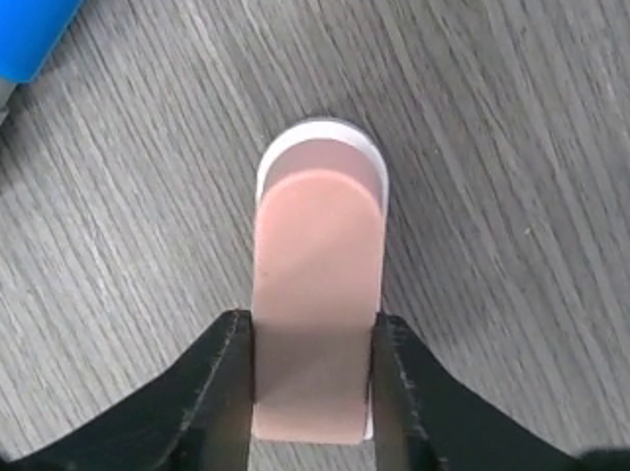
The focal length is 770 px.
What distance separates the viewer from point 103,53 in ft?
0.538

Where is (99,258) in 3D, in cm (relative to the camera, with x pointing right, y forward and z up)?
(-4.8, 17.3, -0.5)

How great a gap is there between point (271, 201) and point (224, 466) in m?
0.046

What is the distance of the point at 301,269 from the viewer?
133mm

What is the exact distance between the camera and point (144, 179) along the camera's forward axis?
169mm

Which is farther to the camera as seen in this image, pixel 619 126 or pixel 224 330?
pixel 619 126

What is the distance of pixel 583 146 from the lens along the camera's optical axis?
0.166m

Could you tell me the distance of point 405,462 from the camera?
3.33 inches

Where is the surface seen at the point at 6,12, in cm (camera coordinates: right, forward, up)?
(-5.5, 13.8, 4.0)

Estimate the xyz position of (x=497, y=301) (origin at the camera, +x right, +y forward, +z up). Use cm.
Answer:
(4.1, 17.4, -1.5)

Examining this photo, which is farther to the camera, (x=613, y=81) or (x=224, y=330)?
(x=613, y=81)

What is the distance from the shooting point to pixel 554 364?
17.7 cm

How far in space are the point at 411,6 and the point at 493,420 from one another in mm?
98

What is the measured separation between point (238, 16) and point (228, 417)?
9.2 cm

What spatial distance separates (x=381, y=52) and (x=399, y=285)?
0.052m

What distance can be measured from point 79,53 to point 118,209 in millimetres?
34

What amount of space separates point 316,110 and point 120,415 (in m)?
0.090

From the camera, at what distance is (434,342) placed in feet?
0.579

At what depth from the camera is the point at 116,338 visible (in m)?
0.177

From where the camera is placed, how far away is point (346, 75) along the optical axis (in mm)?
164

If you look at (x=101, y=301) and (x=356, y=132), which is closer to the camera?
(x=356, y=132)
